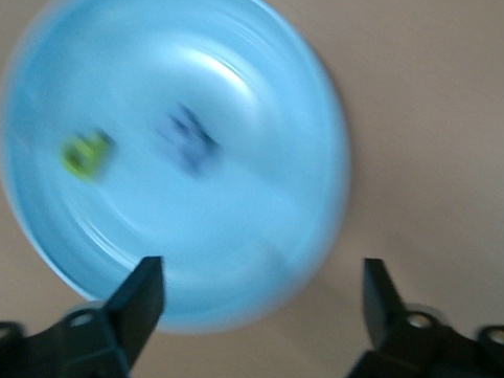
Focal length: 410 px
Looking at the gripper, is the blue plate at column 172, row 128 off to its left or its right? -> left
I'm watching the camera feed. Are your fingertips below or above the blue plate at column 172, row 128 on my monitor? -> below
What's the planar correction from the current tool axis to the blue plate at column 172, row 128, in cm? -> left by 5.8 cm, then up by 5.8 cm
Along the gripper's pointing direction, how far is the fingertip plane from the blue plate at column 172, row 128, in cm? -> 8.0 cm
